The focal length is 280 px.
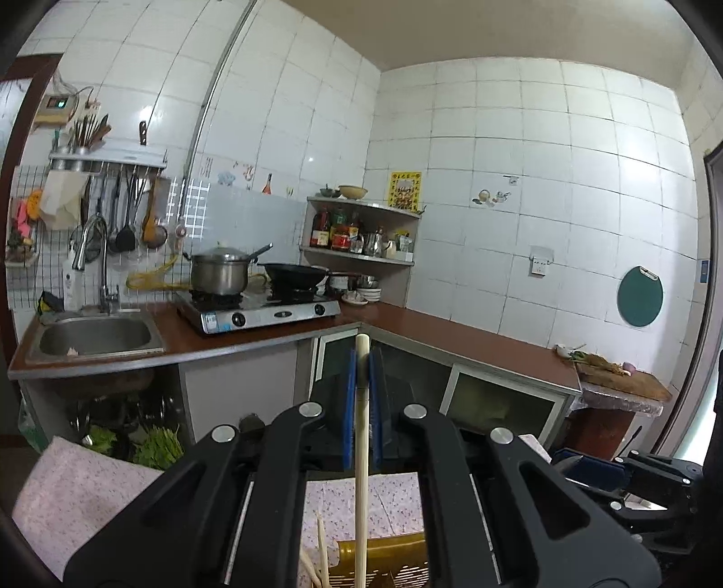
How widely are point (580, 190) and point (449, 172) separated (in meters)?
0.882

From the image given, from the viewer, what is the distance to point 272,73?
1.227m

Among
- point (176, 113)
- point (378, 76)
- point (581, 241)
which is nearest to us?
point (176, 113)

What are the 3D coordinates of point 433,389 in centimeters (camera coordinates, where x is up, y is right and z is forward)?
(-46.9, 33.7, 122.1)

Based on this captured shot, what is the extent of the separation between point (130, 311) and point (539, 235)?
6.925 feet

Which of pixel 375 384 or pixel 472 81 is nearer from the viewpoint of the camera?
pixel 375 384

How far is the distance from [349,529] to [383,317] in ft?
4.255

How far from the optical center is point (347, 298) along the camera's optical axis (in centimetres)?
180.9

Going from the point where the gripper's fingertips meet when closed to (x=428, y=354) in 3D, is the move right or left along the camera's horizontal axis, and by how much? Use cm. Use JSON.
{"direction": "right", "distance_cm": 30.3}

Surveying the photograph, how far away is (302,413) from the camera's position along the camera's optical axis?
77 mm

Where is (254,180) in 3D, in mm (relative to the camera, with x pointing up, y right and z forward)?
(596, -590, 1380)

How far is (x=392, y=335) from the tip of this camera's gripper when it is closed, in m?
1.210

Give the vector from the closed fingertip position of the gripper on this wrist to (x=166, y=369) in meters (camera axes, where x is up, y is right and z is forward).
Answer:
(-0.242, -0.668, 0.626)

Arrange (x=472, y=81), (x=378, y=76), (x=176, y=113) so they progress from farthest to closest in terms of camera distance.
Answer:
1. (x=378, y=76)
2. (x=472, y=81)
3. (x=176, y=113)

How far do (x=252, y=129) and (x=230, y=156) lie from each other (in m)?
0.208

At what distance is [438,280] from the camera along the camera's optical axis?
1778 millimetres

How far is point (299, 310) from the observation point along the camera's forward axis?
1185mm

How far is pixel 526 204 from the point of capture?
4.605 ft

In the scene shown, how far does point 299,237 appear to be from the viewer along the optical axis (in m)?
1.754

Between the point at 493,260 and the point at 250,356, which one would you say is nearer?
the point at 250,356

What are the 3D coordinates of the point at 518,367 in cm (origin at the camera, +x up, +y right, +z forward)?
(-33.7, 67.1, 102.2)

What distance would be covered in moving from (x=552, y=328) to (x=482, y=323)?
45.5 cm

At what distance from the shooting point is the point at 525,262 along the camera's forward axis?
4.699 feet

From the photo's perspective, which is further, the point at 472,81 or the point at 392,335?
the point at 472,81

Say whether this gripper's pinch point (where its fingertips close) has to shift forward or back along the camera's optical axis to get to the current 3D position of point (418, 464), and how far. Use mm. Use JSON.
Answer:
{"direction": "back", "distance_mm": 65}

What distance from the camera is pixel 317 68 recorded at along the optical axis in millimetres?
1459

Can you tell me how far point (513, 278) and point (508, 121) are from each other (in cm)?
103.9
